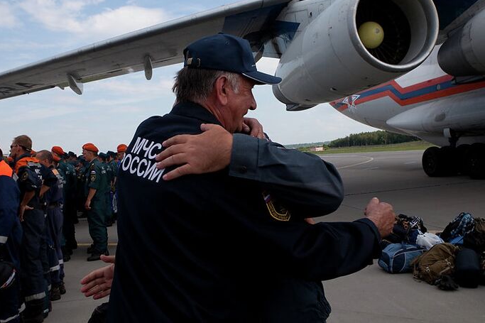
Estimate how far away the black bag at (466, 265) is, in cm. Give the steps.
Edges: (468, 248), (468, 287)
Actual size ≈ 34.2 cm
Size in pixels = 287 − 248 = 39 px
Focal length ≈ 410 px
Depth = focal length × actual size / size in pixels = 410 × 34.2 / 39 = 359.5 cm
